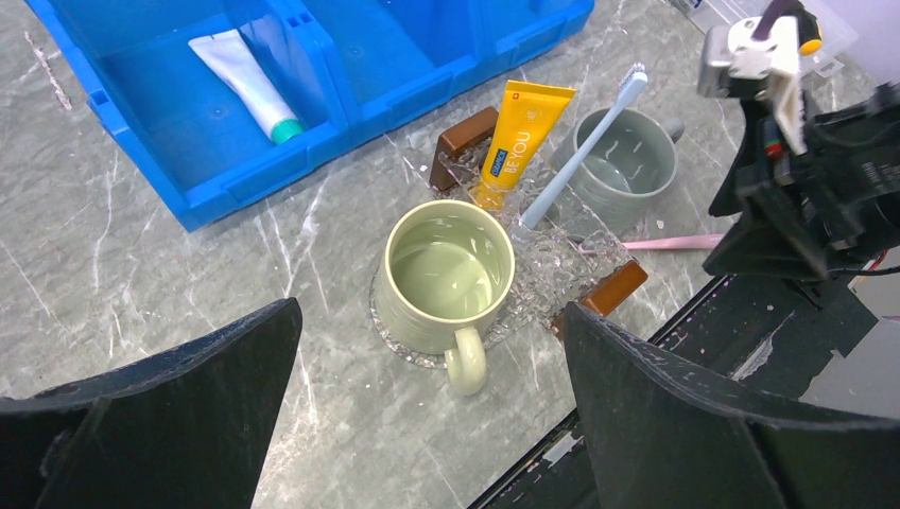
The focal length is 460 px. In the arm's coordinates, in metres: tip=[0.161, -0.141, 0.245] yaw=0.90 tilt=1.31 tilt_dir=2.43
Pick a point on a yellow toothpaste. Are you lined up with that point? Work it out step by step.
Yellow toothpaste: at (533, 106)
Spot straight below the gripper: (393, 399)
Gap right in the image: about 0.074 m
Gap up in the image: about 0.172 m
Image right, in the arm's axes = (cos(yaw), sin(yaw)) = (cos(0.90), sin(0.90)) = (0.622, 0.783)
Image up, in the arm's axes = (-sin(yaw), cos(yaw)) = (-0.783, 0.622)
Move = gap right * image right + gap up * image up = 0.074 * (0.622, 0.783) + 0.172 * (-0.783, 0.622) = (-0.089, 0.165) m
Target = tip + move = (0.161, -0.141) + (-0.089, 0.165) = (0.072, 0.024) m
Distance to move = sqrt((-0.089)^2 + 0.165^2) = 0.187 m
Lined up (within 0.02 m)? 0.187 >= 0.02, so no
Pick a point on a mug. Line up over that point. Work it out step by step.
Mug: at (448, 260)
Spot straight below the gripper: (393, 399)
Gap right in the image: about 0.039 m
Gap up in the image: about 0.117 m
Image right, in the arm's axes = (cos(yaw), sin(yaw)) = (cos(0.90), sin(0.90)) = (0.622, 0.783)
Image up, in the arm's axes = (-sin(yaw), cos(yaw)) = (-0.783, 0.622)
Move = gap right * image right + gap up * image up = 0.039 * (0.622, 0.783) + 0.117 * (-0.783, 0.622) = (-0.067, 0.103) m
Target = tip + move = (0.161, -0.141) + (-0.067, 0.103) = (0.094, -0.038) m
Distance to move = sqrt((-0.067)^2 + 0.103^2) = 0.123 m
Lined up to begin with (within 0.02 m)? 0.123 >= 0.02, so no
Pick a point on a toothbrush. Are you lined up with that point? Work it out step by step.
Toothbrush: at (633, 85)
Spot straight below the gripper: (393, 399)
Gap right in the image: about 0.123 m
Gap up in the image: about 0.162 m
Image right, in the arm's axes = (cos(yaw), sin(yaw)) = (cos(0.90), sin(0.90)) = (0.622, 0.783)
Image up, in the arm's axes = (-sin(yaw), cos(yaw)) = (-0.783, 0.622)
Move = gap right * image right + gap up * image up = 0.123 * (0.622, 0.783) + 0.162 * (-0.783, 0.622) = (-0.050, 0.197) m
Target = tip + move = (0.161, -0.141) + (-0.050, 0.197) = (0.111, 0.056) m
Distance to move = sqrt((-0.050)^2 + 0.197^2) = 0.203 m
Lined up (within 0.02 m)? 0.203 >= 0.02, so no
